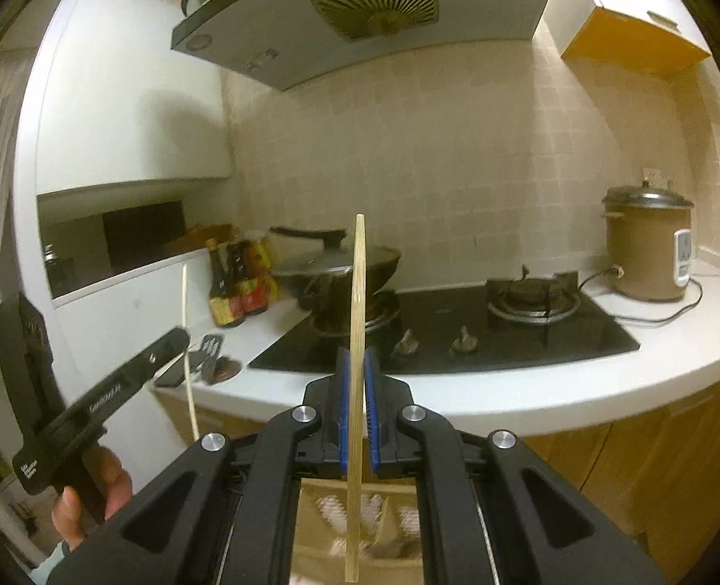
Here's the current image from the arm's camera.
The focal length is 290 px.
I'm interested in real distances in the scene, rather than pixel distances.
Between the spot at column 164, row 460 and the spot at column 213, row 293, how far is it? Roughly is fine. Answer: 54 centimeters
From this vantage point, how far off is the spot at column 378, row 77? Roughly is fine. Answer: 73 centimeters
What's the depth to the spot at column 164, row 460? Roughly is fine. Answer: 59 centimeters
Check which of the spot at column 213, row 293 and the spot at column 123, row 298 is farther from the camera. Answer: the spot at column 213, row 293
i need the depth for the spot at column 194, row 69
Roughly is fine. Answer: 72 centimeters
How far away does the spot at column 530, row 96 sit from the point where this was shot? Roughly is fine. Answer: 61 centimeters
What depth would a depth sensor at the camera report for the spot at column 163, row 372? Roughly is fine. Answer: 55 centimeters
